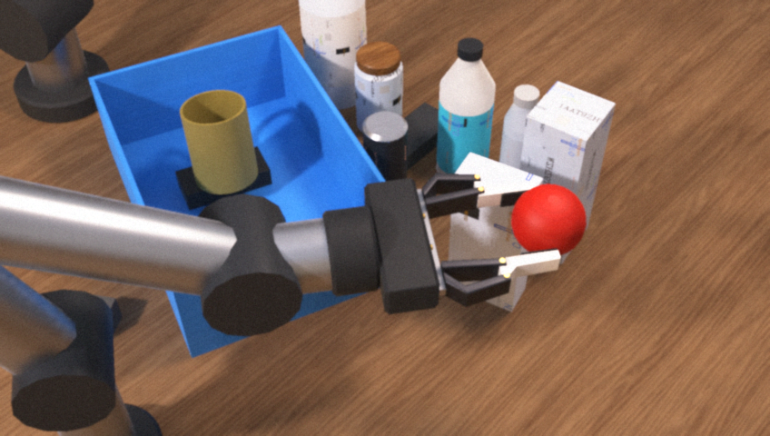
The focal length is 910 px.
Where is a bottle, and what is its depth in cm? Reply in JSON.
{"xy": [465, 108], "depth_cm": 109.0}
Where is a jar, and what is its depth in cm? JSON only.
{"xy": [378, 80], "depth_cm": 117.2}
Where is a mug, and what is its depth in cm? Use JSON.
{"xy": [221, 142], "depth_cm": 107.4}
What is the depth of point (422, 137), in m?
1.210
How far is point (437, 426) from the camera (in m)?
0.945
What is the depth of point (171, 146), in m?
1.238
